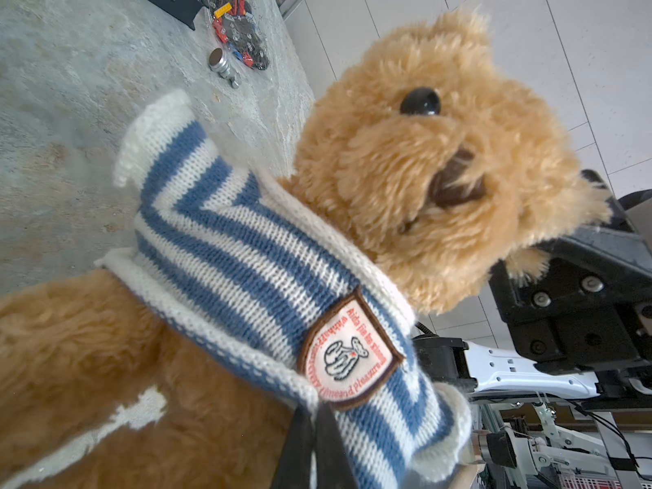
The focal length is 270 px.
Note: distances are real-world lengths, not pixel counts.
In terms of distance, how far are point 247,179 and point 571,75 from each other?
0.689 meters

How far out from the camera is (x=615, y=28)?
0.500 metres

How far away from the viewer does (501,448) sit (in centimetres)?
57.8

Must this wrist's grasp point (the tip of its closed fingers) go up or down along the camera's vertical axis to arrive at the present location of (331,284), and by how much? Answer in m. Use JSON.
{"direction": "up", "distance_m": 0.044}

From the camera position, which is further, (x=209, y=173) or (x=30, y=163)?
(x=30, y=163)

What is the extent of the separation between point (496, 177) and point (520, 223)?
0.025 m

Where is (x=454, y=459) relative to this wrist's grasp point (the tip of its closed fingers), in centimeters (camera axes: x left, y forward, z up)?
(-5.2, 0.6, -1.6)

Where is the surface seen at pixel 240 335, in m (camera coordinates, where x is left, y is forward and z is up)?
(0.026, 0.080, -0.026)

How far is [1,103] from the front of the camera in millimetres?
187

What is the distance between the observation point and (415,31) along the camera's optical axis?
0.389 ft

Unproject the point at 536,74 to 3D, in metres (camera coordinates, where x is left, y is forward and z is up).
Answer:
(-0.392, 0.552, 0.296)

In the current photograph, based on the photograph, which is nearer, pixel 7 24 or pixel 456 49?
pixel 456 49

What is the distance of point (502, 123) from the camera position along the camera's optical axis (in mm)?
95

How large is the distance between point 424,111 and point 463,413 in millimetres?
105

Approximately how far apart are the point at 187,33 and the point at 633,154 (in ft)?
2.465

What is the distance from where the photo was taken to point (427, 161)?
0.284 ft

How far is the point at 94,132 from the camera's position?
232mm

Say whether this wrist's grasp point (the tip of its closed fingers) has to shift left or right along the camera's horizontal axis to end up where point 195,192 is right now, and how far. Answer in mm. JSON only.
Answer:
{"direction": "left", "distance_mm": 41}

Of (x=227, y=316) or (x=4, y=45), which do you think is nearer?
(x=227, y=316)

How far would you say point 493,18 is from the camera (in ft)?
1.844

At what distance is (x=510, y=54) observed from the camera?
1.845 ft

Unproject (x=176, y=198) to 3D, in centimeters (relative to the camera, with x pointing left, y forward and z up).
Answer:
(5.4, 9.6, 1.5)

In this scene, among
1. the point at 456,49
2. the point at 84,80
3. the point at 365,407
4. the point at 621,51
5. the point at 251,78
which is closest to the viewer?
the point at 365,407

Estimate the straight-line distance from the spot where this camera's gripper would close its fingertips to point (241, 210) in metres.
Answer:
0.071

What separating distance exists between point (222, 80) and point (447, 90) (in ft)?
1.311

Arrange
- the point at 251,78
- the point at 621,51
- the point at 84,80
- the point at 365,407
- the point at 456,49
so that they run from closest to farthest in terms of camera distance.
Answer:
the point at 365,407 → the point at 456,49 → the point at 84,80 → the point at 251,78 → the point at 621,51

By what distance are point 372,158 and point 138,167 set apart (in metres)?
0.082
